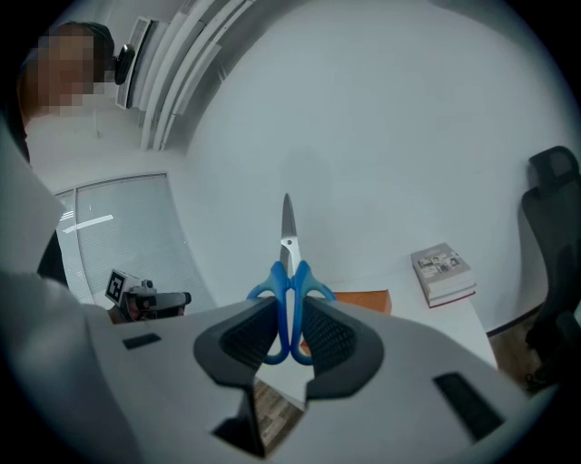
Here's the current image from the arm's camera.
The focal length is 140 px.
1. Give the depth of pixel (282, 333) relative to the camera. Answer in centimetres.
approx. 10 cm
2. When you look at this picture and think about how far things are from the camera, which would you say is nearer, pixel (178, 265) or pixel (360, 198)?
pixel (360, 198)
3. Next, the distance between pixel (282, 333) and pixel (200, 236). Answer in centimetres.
approx. 138 cm
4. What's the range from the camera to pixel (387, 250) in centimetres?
approx. 56 cm
